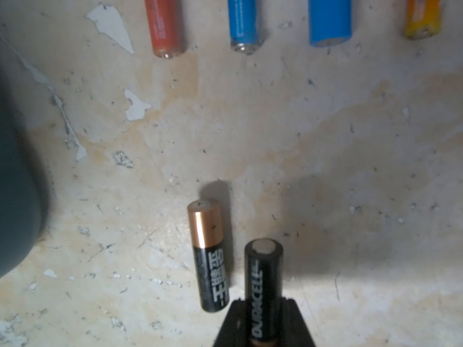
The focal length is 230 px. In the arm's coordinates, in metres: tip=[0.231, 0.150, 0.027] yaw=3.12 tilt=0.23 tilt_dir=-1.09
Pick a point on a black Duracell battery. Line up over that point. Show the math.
Black Duracell battery: pixel (263, 283)
Spot straight below the gripper: (254, 314)
Error right in the image ≈ 0.004 m
Error up in the image ≈ 0.024 m
Image right, in the arm's axes = (cos(yaw), sin(yaw)) = (cos(3.12), sin(3.12)) = (-1.000, 0.022)
Image up, in the arm's axes = (-sin(yaw), cos(yaw)) = (-0.022, -1.000)
Move = error right × image right + error up × image up = 0.004 × (-1.000, 0.022) + 0.024 × (-0.022, -1.000) = (-0.005, -0.024) m
New position = tip + move = (0.231, 0.150) + (-0.005, -0.024) = (0.226, 0.126) m
Length of the move = √((-0.005)² + (-0.024)²) = 0.025 m
Already lined up (within 0.02 m)? 0.025 ≥ 0.02, so no
